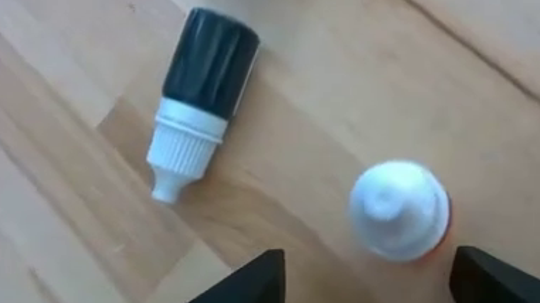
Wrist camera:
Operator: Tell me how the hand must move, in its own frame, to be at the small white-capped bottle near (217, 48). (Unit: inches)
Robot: Left by 1.5 inches; up by 2.0 inches; forward by 0.4 inches.
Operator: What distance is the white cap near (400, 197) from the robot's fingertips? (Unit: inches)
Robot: 1.1 inches.
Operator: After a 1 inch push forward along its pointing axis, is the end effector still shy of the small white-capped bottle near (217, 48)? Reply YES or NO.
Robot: NO.
